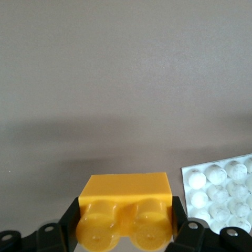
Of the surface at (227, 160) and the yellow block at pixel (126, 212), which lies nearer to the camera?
yellow block at pixel (126, 212)
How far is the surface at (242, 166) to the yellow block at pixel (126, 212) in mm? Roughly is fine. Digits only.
223
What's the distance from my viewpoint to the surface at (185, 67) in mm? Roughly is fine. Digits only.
275
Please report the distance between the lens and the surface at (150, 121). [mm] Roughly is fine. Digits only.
286
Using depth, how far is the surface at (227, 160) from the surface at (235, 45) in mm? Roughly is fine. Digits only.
166
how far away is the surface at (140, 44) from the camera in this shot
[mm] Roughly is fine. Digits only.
269
